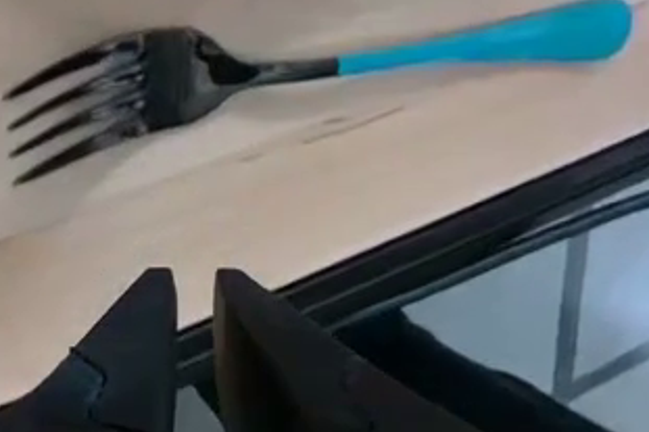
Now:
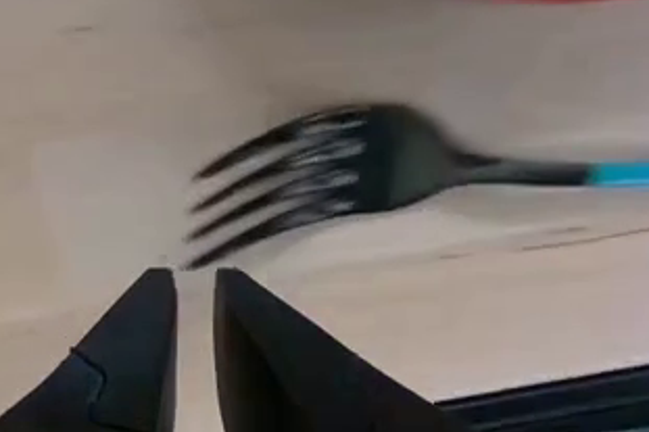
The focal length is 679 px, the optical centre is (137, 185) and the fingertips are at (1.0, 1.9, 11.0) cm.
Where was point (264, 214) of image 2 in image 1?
[81, 137]
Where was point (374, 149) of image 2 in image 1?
[162, 70]
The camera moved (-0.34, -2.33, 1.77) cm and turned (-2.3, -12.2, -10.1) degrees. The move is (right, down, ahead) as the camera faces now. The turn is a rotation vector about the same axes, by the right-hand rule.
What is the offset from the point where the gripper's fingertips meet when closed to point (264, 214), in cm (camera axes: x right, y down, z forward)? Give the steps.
In image 1: (81, 137)
Lens distortion: small
With the camera's turn undone = (81, 137) rotated by (2.3, 12.2, 10.1) degrees = (237, 113)
Shift in y = 113 - 214 = -101 px
Pixels from centre = 113 - 185 = -72 px
Depth = (focal length * move down - pixels from centre * move ahead) / shift = (679 * (-2.33) - (-72) * 1.77) / (-101) = (-1582.07 - (-127.44)) / (-101) = -1454.63 / (-101) = 14.4 cm
Right of the camera = (x - centre x) * depth / focal length = (264 - 137) * 14.4 / 679 = 2.7 cm
Down from the camera = (y - centre y) * depth / focal length = (214 - 185) * 14.4 / 679 = 0.6 cm
From the fingertips = (right, down, depth) - fingertips = (2.7, 0.6, 14.4) - (1.0, 1.9, 11.0) = (1.7, -1.3, 3.4) cm
If I closed now, would that point be between the fingertips? no
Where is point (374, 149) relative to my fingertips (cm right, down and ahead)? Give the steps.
In image 1: (162, 70)
Lens distortion: small
With the camera's turn undone = (162, 70) rotated by (2.3, 12.2, 10.1) degrees = (334, 57)
Shift in y = 57 - 149 = -92 px
Pixels from centre = 57 - 185 = -128 px
Depth = (focal length * move down - pixels from centre * move ahead) / shift = (679 * (-2.33) - (-128) * 1.77) / (-92) = (-1582.07 - (-226.56)) / (-92) = -1355.51 / (-92) = 14.7 cm
Right of the camera = (x - centre x) * depth / focal length = (374 - 137) * 14.7 / 679 = 5.1 cm
Down from the camera = (y - centre y) * depth / focal length = (149 - 185) * 14.7 / 679 = -0.8 cm
From the fingertips = (right, down, depth) - fingertips = (5.1, -0.8, 14.7) - (1.0, 1.9, 11.0) = (4.1, -2.7, 3.7) cm
If I closed now, would that point be between the fingertips? no
